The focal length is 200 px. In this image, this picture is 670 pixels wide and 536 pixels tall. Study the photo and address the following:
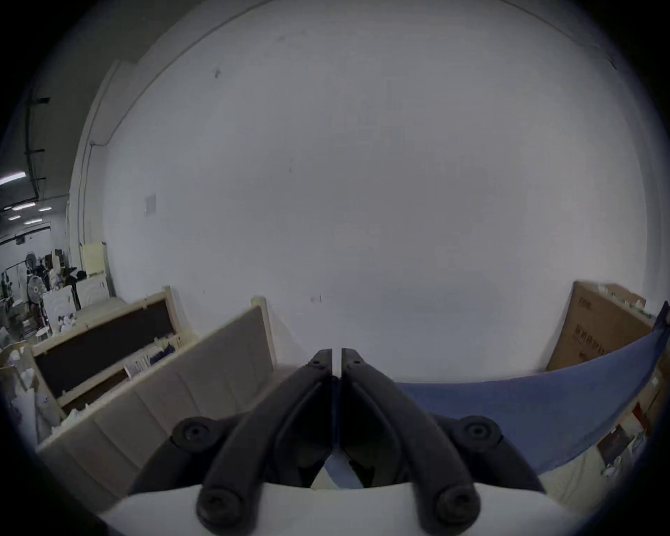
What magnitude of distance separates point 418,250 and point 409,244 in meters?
0.038

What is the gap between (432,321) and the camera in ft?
2.318

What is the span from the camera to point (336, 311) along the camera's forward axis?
80.5 cm

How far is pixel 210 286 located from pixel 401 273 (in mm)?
980

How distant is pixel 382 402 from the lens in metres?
0.061

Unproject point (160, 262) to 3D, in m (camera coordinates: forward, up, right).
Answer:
(1.110, 0.045, -1.283)

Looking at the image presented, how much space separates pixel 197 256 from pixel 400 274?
3.466ft

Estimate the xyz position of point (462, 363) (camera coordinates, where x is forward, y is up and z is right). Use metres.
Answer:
(0.701, -0.423, 0.564)

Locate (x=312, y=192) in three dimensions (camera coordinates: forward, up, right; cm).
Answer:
(72.6, 28.6, -8.5)

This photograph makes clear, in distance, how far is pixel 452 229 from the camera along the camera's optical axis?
618mm

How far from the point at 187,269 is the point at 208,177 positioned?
0.576 metres

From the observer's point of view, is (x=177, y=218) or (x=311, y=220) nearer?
(x=311, y=220)

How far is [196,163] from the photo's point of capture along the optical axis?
84.7 cm

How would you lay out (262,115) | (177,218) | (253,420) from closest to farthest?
(253,420) → (262,115) → (177,218)

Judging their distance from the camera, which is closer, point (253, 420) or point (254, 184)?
point (253, 420)

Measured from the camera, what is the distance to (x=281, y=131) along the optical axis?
70.0 centimetres

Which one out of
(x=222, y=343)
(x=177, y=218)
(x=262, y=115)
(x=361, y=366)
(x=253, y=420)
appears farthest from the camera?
(x=177, y=218)

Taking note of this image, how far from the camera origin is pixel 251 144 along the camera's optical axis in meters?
0.747

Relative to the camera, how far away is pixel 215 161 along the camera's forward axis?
81.4 cm

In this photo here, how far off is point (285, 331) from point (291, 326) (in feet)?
0.169

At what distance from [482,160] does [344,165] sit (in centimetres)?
51.9

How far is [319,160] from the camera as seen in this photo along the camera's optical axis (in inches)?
27.23

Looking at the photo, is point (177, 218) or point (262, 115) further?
point (177, 218)
